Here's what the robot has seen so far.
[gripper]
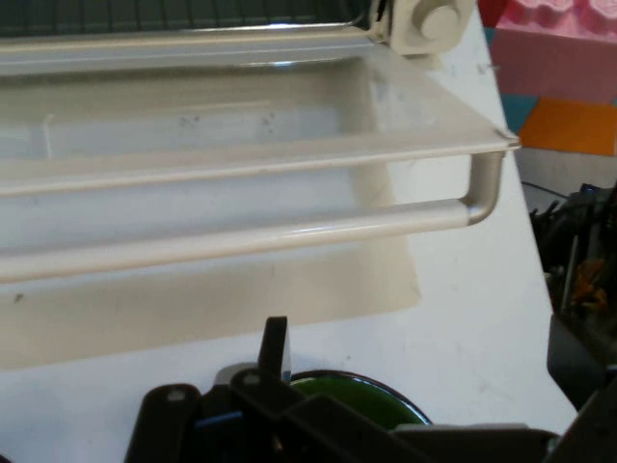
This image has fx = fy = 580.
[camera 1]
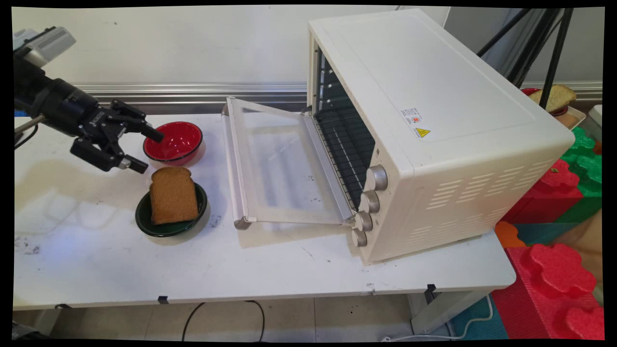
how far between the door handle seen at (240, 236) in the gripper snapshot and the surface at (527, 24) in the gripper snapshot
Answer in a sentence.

It's about 0.928 metres.

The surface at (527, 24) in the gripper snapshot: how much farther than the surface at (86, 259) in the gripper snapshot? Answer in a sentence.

It's 0.747 metres deeper.

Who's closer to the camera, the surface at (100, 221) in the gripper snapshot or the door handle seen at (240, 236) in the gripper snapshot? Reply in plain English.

The door handle seen at (240, 236) in the gripper snapshot, it seems.

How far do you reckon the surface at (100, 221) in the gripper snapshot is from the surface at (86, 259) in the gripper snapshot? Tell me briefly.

Close to 0.163 metres.

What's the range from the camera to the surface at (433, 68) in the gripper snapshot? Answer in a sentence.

It's about 0.613 metres away.

